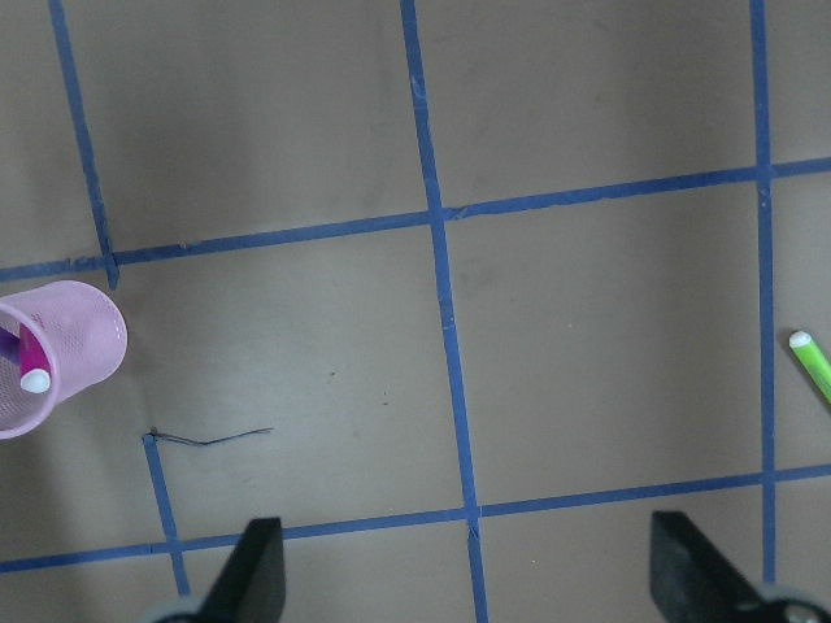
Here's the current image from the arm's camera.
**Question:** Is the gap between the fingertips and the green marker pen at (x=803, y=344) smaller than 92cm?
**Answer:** yes

